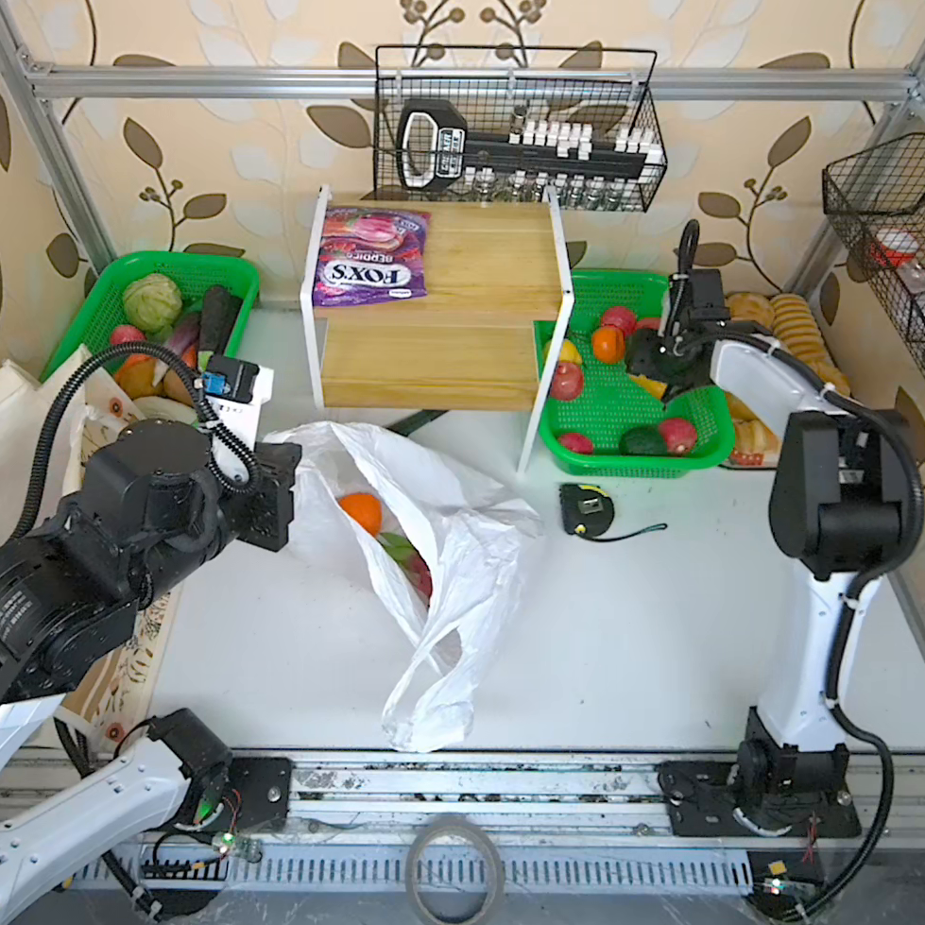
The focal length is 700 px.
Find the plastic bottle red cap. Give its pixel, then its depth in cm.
(897, 249), 81.9 cm
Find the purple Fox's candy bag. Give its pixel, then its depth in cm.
(364, 253), 78.8 cm
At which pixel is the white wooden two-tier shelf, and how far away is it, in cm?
(403, 305), 76.8 cm
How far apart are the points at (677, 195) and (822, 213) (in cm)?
21.9
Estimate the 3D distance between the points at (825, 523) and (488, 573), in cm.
31.2
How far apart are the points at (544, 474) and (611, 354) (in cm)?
23.4
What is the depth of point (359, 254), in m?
0.786
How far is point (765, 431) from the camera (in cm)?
65.5
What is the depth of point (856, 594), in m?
0.583
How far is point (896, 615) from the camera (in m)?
0.886
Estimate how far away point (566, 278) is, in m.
0.759
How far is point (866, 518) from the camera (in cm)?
57.0
